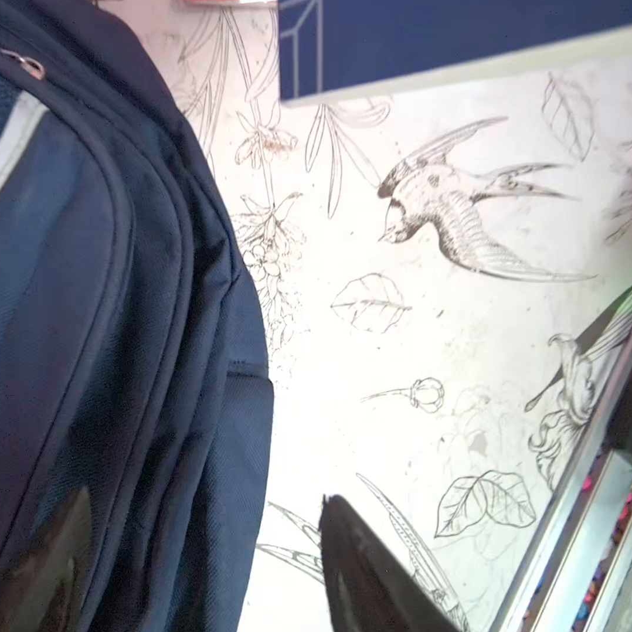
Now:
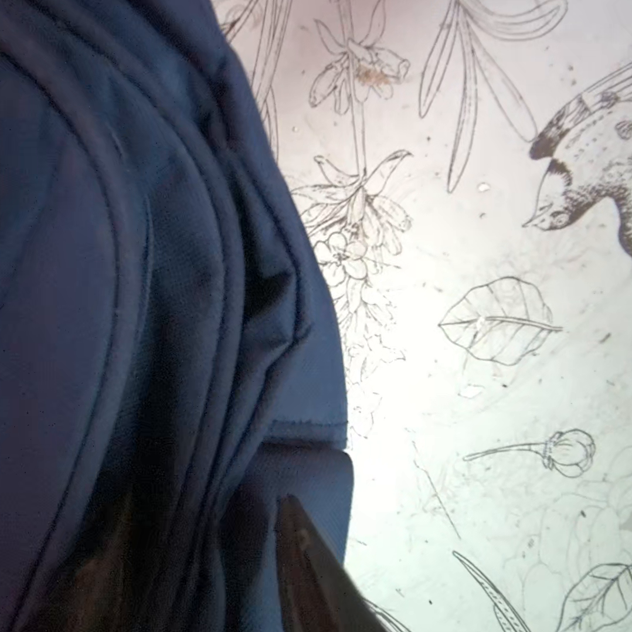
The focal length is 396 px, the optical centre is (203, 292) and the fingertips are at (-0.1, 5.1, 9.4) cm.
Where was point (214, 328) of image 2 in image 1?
[176, 273]
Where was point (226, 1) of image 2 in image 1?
[179, 99]
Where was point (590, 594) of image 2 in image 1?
[455, 501]
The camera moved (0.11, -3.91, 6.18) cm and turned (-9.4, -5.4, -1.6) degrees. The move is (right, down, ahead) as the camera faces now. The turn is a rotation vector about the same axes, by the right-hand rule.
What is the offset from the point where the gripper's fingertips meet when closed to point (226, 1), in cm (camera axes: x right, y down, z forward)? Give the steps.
Match in image 1: (179, 99)
Lens distortion: small, but non-square pixels can throw off triangulation
Estimated depth ≈ 14.7 cm
Right of the camera ≈ 0.9 cm
Down from the camera ≈ -10.1 cm
From the fingertips = (right, down, depth) − fingertips = (0.9, -10.1, 14.7) − (-0.1, 5.1, 9.4) = (1.0, -15.2, 5.3) cm
Would closing now pinch that exact spot? no
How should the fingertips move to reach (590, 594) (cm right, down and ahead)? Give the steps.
Match in image 1: (455, 501)
Lens distortion: small
Without the rotation = (455, 501) rotated by (9.4, 5.4, 1.6) degrees = (485, 441)
Parallax in y = 441 − 594 = -153 px
Pixels from centre = 441 − 292 = 149 px
Depth = (focal length × move down − pixels from centre × move ahead) / parallax = (396 × (-3.91) − 149 × 6.18) / (-153) = (-1548.36 − 920.82) / (-153) = -2469.18 / (-153) = 16.1 cm
Right of the camera ≈ 15.8 cm
Down from the camera ≈ 11.5 cm
From the fingertips = (right, down, depth) − fingertips = (15.8, 11.5, 16.1) − (-0.1, 5.1, 9.4) = (15.9, 6.4, 6.7) cm
Would closing now pinch that exact spot? no
